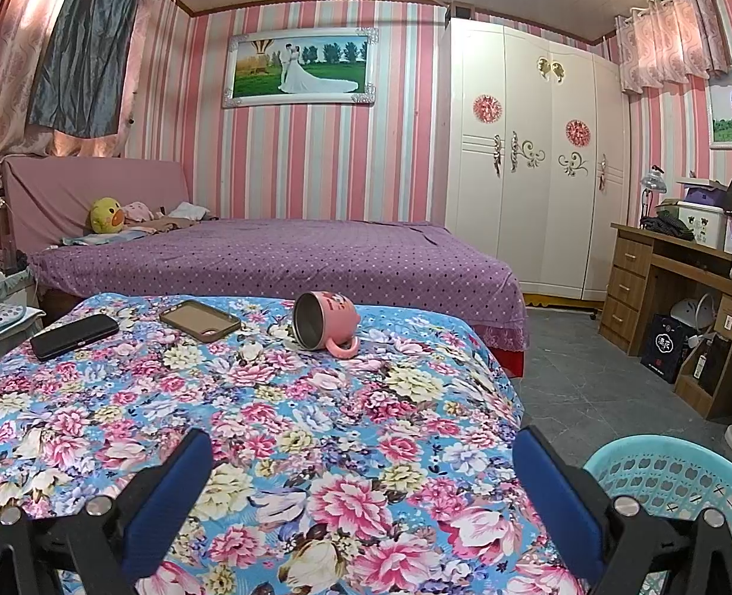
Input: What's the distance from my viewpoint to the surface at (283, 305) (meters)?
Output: 0.59
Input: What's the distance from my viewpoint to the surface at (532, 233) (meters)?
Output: 2.43
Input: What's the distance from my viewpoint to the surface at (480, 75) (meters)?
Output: 2.15
